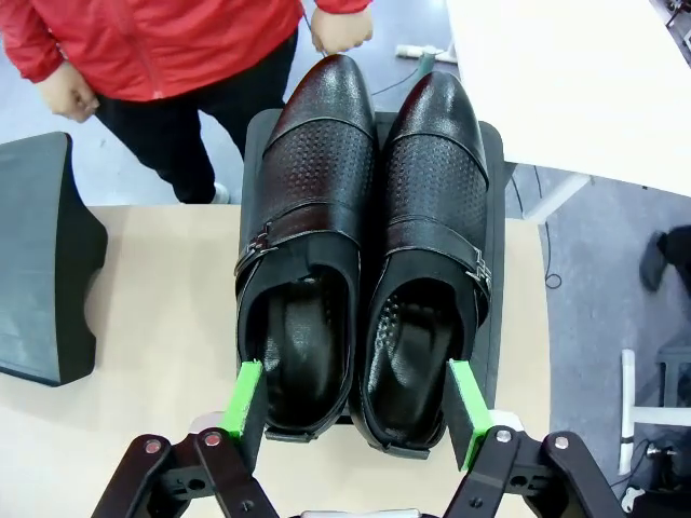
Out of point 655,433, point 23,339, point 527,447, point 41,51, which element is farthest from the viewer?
point 655,433

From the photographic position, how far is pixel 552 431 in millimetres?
1135

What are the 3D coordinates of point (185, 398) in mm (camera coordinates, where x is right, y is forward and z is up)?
(-158, 347, -129)

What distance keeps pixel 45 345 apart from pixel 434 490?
0.396m

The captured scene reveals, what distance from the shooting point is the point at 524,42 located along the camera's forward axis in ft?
1.553

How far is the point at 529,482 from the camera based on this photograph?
0.087m

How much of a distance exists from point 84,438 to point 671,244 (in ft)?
6.144

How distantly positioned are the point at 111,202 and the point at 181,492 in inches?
58.77

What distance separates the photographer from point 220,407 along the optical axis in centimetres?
34.6

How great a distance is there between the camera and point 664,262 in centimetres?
127.9

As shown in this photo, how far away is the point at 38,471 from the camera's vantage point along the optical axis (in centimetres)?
31.6

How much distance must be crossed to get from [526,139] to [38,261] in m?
0.558

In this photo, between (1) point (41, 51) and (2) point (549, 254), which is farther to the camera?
(2) point (549, 254)

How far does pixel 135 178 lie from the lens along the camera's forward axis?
131.0cm

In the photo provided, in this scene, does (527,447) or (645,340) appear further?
(645,340)

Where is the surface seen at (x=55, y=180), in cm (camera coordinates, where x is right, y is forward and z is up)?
(-27.6, 29.4, 8.2)

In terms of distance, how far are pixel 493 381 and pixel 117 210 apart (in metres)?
0.432

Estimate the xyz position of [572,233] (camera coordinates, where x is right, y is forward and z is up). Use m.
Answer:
(0.861, 1.316, 0.126)

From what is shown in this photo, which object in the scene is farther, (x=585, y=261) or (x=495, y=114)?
(x=585, y=261)

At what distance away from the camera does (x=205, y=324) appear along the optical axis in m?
0.367

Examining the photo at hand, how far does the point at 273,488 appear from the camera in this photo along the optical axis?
1.066 ft

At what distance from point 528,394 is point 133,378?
1.316 ft

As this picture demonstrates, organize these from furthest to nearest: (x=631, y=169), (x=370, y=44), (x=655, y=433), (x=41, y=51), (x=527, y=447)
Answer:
(x=370, y=44), (x=655, y=433), (x=631, y=169), (x=41, y=51), (x=527, y=447)
